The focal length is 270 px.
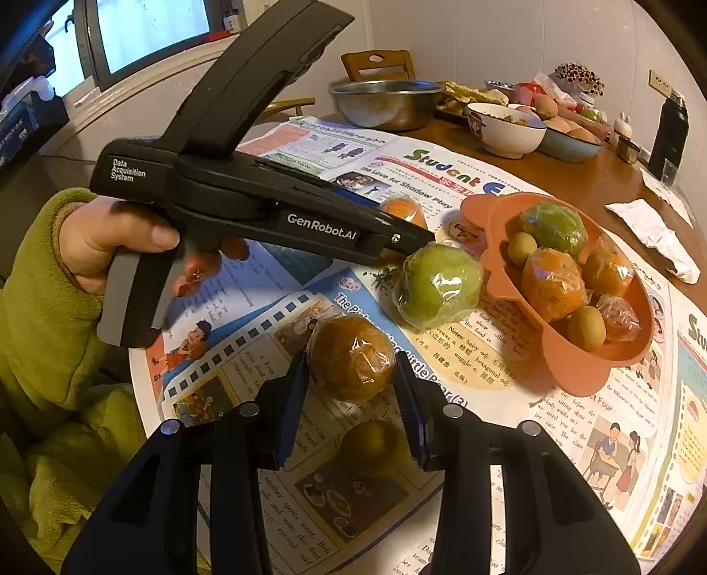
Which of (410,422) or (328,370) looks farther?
(328,370)

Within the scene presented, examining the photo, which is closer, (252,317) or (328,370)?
(328,370)

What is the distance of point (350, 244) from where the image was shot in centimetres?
10.1

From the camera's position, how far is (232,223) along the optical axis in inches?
3.23

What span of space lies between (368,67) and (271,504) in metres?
1.291

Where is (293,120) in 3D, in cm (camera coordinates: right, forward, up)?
(-10.7, 43.3, 32.3)

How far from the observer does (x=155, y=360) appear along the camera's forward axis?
14.8cm

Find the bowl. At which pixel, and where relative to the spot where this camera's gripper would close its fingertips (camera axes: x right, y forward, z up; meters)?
(574, 376), offset (0.102, -0.041, -0.003)

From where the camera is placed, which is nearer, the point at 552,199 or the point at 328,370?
the point at 328,370

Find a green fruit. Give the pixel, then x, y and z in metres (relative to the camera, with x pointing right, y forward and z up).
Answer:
(437, 285), at (0.040, 0.121, 0.003)

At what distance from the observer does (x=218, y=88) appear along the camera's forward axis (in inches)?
2.61

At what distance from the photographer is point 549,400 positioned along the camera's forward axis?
107 mm

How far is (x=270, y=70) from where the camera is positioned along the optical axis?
6.9 centimetres

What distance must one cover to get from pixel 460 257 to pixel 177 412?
0.180m

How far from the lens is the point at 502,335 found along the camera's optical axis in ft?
0.446

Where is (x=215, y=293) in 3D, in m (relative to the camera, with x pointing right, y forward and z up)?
(-0.099, 0.183, -0.001)

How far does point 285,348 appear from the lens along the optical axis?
0.148 meters

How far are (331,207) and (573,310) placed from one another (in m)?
0.141

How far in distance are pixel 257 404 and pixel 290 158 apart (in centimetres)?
33.3
